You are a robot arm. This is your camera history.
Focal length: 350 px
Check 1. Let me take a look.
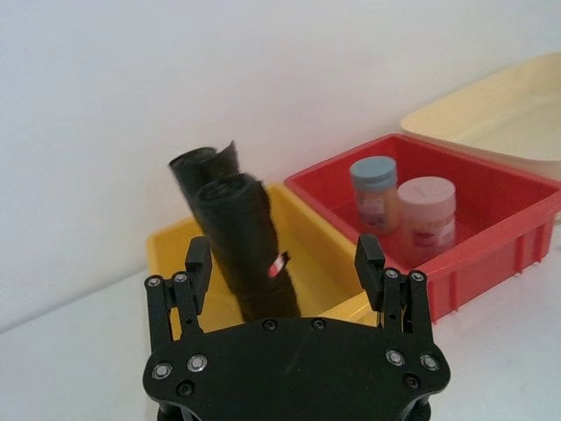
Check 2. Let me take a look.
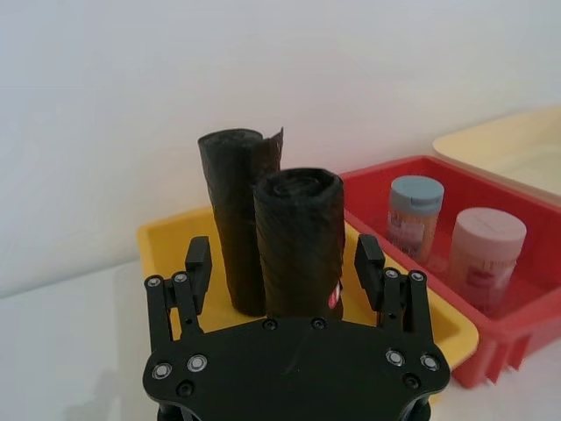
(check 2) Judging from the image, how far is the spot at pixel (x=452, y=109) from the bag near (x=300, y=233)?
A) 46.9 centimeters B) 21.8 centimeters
A)
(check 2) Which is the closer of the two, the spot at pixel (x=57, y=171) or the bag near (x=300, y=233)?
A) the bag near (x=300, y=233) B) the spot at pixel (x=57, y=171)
A)
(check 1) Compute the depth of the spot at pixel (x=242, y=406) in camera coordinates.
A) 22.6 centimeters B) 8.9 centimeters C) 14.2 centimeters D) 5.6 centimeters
B)
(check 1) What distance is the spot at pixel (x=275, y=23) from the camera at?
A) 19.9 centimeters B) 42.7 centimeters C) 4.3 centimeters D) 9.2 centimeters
B)
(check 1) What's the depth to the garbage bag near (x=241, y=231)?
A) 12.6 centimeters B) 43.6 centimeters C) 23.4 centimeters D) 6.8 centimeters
C)
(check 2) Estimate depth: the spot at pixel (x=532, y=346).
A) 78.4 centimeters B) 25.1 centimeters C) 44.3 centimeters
B)
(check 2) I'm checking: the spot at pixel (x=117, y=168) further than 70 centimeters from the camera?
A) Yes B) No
B)
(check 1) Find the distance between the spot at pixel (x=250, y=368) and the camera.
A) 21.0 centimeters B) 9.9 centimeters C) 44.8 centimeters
B)
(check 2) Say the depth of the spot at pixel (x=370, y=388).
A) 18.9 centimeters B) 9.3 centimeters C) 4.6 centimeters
B)
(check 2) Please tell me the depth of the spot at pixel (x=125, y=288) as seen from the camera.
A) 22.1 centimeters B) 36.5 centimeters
B)
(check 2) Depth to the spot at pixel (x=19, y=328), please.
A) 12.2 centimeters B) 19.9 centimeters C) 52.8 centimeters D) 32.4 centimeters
D)
